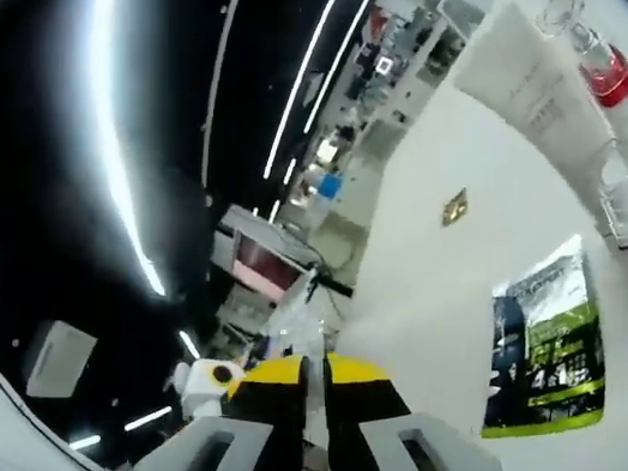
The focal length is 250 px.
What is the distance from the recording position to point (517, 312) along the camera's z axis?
0.178 metres

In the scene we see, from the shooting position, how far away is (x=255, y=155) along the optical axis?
485.2 centimetres

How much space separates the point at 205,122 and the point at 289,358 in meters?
3.433

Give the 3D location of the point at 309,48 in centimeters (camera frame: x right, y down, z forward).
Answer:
(-7.9, -344.9, 374.5)

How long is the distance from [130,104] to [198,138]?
1.271 meters

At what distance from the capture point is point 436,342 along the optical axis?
0.280 meters

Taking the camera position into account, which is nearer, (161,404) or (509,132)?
(509,132)

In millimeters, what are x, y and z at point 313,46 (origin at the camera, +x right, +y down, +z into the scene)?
(-13, -3488, 3713)

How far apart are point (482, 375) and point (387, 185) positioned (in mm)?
865

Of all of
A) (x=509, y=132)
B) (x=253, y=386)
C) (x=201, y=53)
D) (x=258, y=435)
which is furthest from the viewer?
(x=201, y=53)

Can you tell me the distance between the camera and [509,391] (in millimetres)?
136

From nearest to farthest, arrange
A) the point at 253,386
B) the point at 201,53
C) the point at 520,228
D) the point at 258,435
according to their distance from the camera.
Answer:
the point at 258,435 < the point at 253,386 < the point at 520,228 < the point at 201,53

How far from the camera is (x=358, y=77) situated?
172.41 inches

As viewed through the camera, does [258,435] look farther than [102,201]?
No

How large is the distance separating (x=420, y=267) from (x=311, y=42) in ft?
15.859

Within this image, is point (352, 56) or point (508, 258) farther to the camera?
point (352, 56)

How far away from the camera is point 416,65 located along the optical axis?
2007mm

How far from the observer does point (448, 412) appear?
0.187 m

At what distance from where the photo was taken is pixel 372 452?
1.64 inches

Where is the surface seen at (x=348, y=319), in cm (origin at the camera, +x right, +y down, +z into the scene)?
(9.0, 22.0, 63.8)

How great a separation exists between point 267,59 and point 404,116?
2.538 meters

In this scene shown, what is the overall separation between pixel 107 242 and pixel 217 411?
290.9 cm

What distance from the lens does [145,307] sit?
317.3cm
